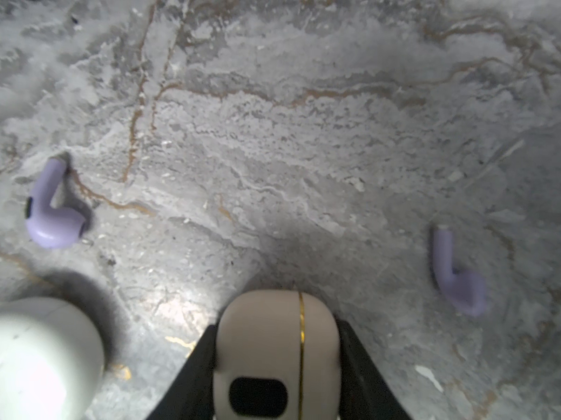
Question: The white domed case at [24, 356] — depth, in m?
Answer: 0.080 m.

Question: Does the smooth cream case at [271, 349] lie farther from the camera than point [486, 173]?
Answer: No.

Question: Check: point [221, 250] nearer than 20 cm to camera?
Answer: Yes.

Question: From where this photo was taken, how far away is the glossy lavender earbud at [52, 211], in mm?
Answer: 86 mm.

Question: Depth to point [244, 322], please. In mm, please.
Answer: 78 mm.

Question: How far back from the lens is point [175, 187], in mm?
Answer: 96 mm.

